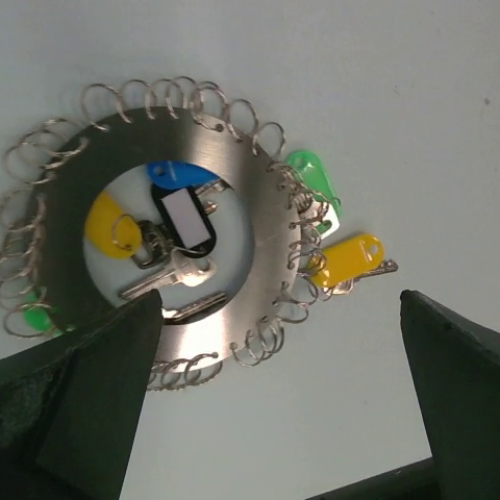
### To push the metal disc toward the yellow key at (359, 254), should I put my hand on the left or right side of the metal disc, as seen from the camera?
Left

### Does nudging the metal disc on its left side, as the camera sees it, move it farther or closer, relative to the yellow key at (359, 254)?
Closer

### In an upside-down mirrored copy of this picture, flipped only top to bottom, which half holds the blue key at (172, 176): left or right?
Left

